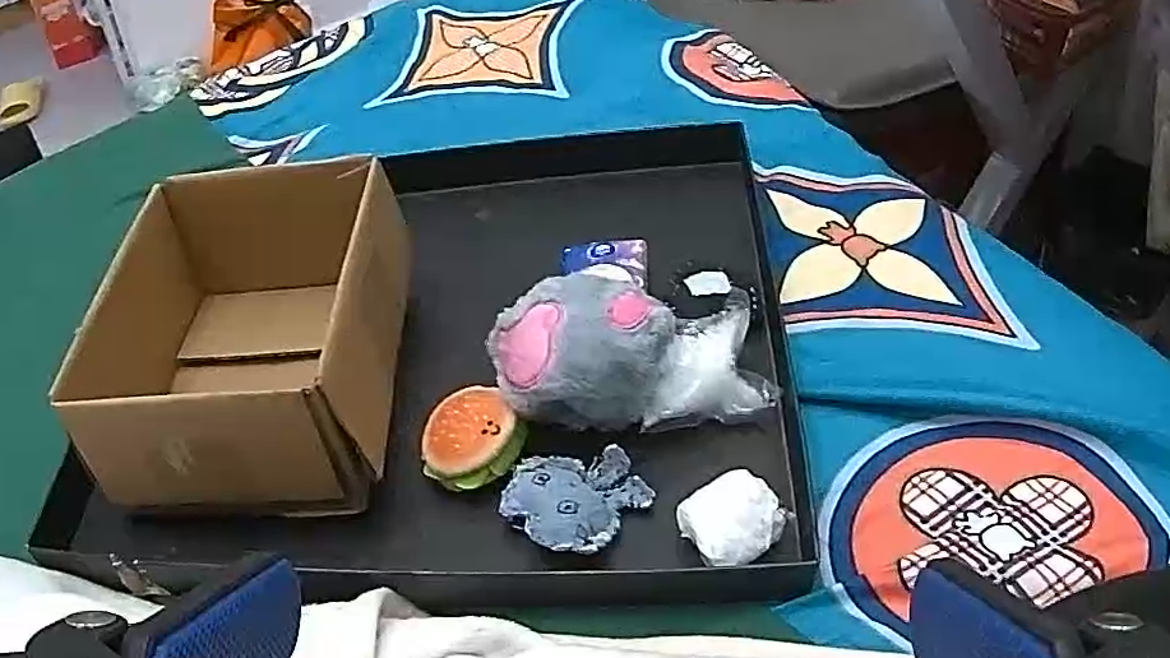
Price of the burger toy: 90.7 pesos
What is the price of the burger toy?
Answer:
90.7 pesos
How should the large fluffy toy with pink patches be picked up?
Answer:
Grip it gently around its soft body, since it will squash under light pressure.
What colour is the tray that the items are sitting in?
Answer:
The tray is black.
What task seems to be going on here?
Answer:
It looks like loose items in a tray are being sorted or packed into a cardboard box.
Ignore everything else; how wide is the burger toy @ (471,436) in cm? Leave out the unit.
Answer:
5.2
